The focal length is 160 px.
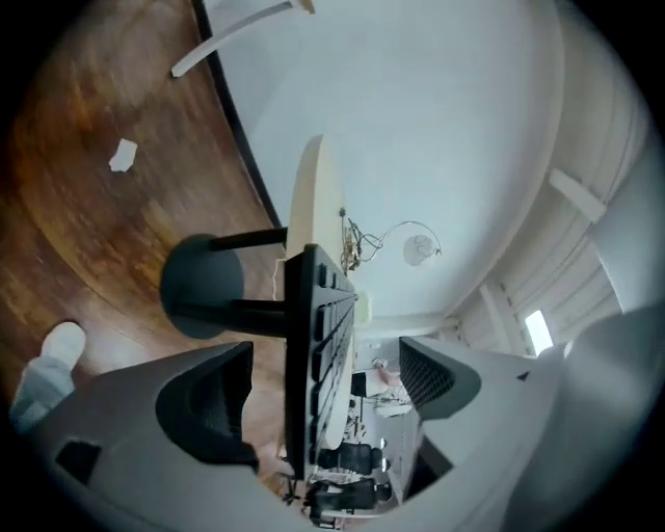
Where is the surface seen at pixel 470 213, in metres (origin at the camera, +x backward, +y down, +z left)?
(-1.188, -0.484, -1.315)

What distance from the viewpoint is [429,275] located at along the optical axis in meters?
1.959

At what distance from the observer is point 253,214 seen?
3.896 ft

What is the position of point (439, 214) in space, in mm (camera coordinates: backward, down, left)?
(-1267, -460, -985)

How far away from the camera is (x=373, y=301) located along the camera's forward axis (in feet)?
8.654

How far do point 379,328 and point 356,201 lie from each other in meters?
2.676

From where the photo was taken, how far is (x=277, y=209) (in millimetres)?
1438

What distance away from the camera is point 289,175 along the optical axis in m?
1.166

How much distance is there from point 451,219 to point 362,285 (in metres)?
1.429

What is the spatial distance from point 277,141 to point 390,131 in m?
0.805

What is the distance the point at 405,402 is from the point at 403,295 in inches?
60.22

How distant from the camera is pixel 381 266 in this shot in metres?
1.913

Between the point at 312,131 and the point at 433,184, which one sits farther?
the point at 433,184

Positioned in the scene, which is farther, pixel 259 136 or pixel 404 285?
pixel 404 285

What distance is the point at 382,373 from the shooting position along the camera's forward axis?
1.588 m

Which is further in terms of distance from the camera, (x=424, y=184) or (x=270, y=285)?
(x=270, y=285)

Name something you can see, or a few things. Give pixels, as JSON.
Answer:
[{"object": "keyboard", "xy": [311, 342]}]

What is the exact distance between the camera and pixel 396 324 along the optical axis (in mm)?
3003
